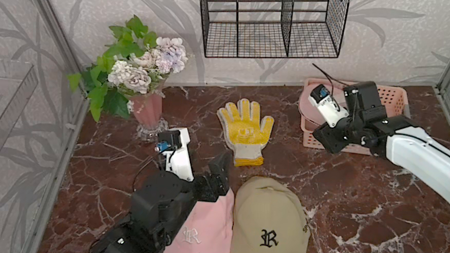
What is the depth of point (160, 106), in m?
1.044
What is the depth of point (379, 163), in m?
1.046
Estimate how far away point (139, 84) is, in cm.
84.8
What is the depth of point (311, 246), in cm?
89.3
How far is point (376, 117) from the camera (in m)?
0.727
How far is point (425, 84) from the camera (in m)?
1.263
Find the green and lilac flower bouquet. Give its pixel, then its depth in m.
(132, 71), 0.843 m
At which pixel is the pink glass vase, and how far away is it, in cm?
(152, 126), 107.1 cm
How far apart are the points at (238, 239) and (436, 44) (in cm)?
83.6
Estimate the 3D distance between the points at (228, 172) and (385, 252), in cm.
46.4
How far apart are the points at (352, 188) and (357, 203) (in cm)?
4.4
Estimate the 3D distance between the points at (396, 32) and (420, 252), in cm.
62.3
